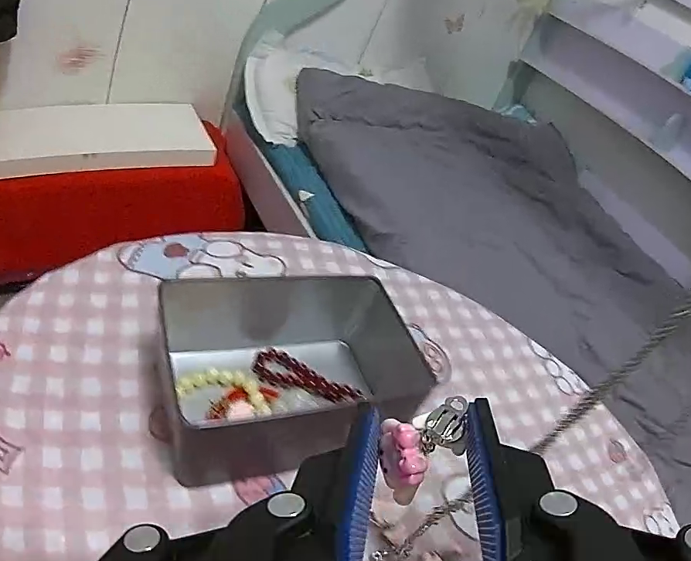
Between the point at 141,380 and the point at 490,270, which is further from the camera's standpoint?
the point at 490,270

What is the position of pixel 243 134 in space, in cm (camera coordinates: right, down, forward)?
(-29.5, -40.4, 127.9)

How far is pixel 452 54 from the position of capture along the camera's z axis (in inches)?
63.58

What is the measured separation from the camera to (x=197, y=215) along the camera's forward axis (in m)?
1.19

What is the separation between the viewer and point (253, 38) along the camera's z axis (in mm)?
1246

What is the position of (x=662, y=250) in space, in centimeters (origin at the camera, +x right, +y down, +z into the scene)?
(107.5, -11.2, 138.0)

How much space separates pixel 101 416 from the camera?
0.24 meters

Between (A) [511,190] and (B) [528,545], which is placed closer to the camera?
(B) [528,545]

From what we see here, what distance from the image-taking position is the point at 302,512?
7.6cm

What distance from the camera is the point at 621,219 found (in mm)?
1522

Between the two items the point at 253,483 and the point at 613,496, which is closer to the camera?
the point at 253,483

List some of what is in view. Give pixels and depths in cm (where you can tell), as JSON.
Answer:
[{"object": "pink charm", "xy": [403, 458], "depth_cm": 11.8}, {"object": "dark red bead strand", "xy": [304, 377]}, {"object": "cream bead bracelet", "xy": [211, 381]}]

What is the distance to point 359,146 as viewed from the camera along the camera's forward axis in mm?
1112

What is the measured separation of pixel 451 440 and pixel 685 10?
1.86 m

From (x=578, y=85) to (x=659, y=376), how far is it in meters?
1.25

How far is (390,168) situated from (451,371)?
2.615 feet

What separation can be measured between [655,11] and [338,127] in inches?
50.53

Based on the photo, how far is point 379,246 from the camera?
92.9cm
